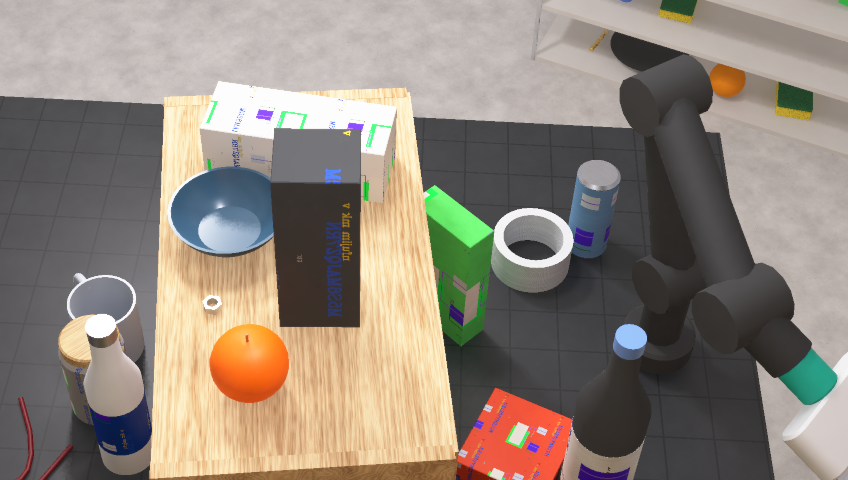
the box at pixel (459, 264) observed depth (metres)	1.56
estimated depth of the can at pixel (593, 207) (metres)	1.69
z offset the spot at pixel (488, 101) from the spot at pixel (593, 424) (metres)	1.54
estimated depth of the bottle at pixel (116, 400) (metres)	1.42
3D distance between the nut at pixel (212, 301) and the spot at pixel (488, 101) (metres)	1.68
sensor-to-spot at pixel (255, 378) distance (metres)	1.19
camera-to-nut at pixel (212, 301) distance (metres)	1.30
